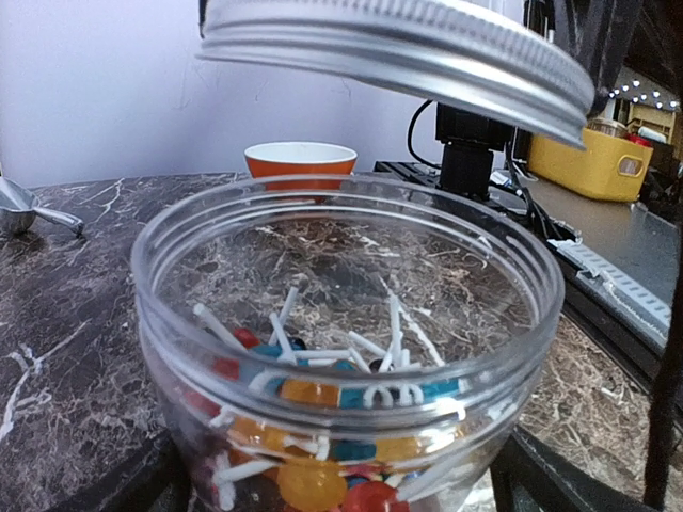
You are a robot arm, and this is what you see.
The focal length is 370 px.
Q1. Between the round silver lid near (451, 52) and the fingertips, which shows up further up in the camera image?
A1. the round silver lid near (451, 52)

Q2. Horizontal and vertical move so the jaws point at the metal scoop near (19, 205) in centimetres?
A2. left by 31.8; up by 2.5

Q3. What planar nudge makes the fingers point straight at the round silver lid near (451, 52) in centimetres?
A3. right by 1.1; up by 9.4

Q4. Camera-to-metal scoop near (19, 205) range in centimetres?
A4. 27.2

